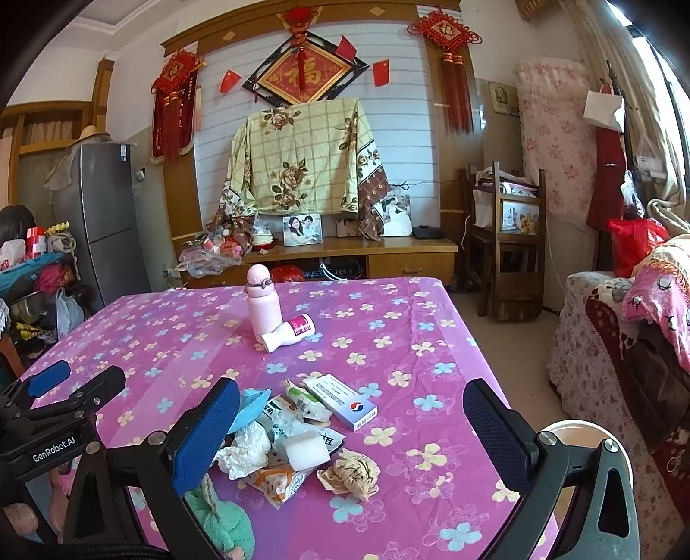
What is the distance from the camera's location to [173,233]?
5.879ft

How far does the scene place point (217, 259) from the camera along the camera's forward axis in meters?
1.470

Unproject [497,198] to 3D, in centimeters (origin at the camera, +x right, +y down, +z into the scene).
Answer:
(79.9, -57.6, 117.8)

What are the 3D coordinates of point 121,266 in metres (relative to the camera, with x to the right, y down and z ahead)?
(-1.635, -0.288, 1.398)

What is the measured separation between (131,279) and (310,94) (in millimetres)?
1850

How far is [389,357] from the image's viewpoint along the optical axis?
49.0 centimetres

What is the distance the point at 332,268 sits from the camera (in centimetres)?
168.4

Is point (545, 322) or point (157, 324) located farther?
point (545, 322)

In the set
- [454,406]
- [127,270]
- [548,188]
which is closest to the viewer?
[454,406]

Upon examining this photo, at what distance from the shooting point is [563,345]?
76.2cm

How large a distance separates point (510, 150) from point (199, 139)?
2.316 metres

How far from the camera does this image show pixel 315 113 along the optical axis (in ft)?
4.382

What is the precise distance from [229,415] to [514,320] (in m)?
1.665

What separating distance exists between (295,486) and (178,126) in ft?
7.633

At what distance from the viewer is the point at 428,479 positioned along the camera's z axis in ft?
0.832

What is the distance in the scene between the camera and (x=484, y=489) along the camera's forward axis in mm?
225

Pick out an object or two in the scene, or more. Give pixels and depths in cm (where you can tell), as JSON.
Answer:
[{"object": "wooden cabinet", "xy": [345, 250], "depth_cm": 152.6}, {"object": "white-and-blue box", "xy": [345, 400], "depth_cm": 36.9}, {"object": "sofa", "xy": [625, 336]}, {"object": "white bin", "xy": [573, 435]}, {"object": "white foam block", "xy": [307, 450], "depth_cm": 23.5}, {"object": "brown paper ball", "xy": [352, 471], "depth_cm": 24.2}]

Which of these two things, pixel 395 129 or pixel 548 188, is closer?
pixel 548 188
